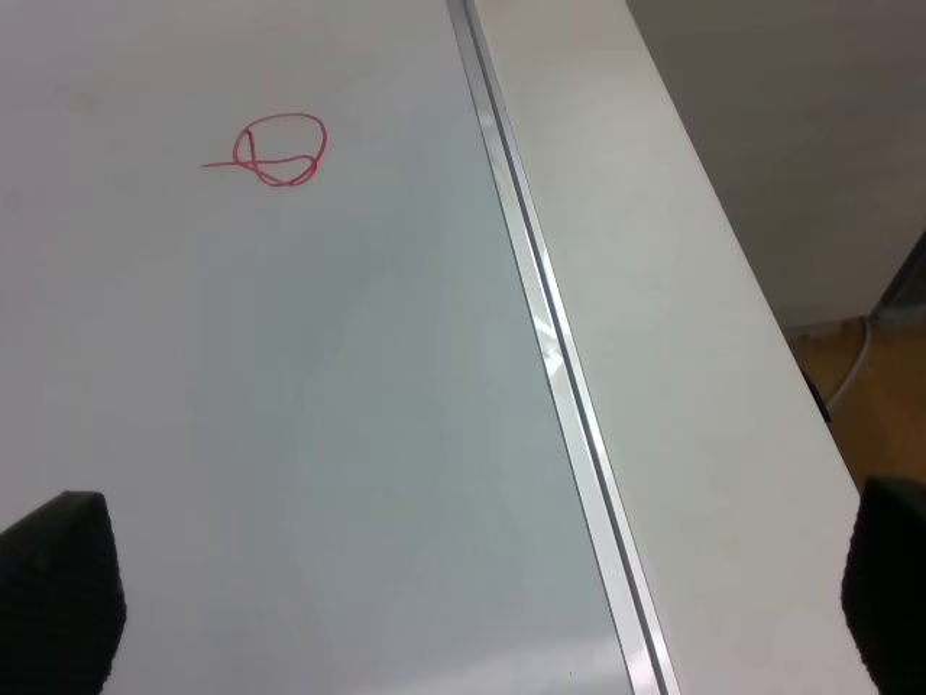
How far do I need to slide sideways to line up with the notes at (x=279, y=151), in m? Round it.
Laterally, the notes at (x=279, y=151) lies away from the gripper tips by 0.11m left.
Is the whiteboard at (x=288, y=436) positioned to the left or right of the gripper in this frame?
The lateral correction needed for the whiteboard at (x=288, y=436) is to the left.
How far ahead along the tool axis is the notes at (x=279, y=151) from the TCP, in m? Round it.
Depth-wise, along the approach, the notes at (x=279, y=151) lies in front of the fingers by 0.42m.
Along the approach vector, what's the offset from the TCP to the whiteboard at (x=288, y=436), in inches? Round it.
Looking down the gripper's axis, the fingertips are behind the whiteboard at (x=288, y=436) by 10in.
